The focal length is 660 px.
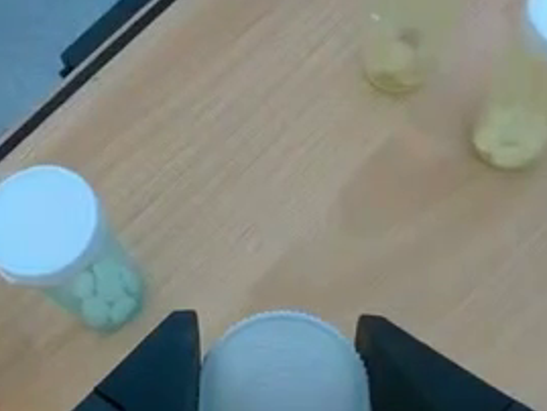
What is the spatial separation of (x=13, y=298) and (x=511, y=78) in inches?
6.12

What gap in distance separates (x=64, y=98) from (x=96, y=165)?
36mm

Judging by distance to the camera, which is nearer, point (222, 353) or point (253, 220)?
point (222, 353)

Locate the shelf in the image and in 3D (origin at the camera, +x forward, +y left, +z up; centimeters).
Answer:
(247, 171), at (21.2, 0.9, 1.1)

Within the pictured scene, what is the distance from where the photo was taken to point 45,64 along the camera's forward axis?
4.345ft

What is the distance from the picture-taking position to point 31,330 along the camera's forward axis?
192 millimetres

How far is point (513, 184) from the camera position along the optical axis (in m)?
0.209

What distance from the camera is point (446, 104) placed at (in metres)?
0.221

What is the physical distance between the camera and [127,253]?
0.641ft

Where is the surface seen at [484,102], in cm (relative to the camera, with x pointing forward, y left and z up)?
(22.1, -6.8, 3.3)

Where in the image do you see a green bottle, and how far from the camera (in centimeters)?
(62,247), 13.7 centimeters

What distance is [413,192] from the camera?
0.685 ft

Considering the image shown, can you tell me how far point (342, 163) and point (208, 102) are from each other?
50 millimetres

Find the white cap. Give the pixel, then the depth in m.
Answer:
(281, 399), 0.093 m

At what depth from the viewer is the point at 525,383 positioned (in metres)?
0.186

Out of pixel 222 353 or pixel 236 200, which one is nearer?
pixel 222 353

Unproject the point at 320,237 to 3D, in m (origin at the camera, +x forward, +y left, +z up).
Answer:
(0.203, -0.014, -0.010)

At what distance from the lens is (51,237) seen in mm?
138

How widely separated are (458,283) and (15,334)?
0.133 m
